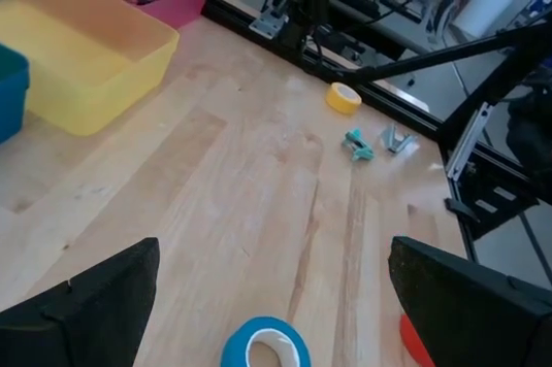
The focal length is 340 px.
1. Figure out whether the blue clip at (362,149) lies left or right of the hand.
Right
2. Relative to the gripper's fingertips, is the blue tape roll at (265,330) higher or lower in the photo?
Lower
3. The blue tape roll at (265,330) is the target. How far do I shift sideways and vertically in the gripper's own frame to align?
0.8 cm to the right, then 12.7 cm down
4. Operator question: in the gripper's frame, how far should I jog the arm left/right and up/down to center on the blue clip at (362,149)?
17.2 cm to the right, then 5.9 cm down
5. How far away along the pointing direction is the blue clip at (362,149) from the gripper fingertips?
39.3 cm
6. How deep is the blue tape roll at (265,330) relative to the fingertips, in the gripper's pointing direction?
10.0 cm
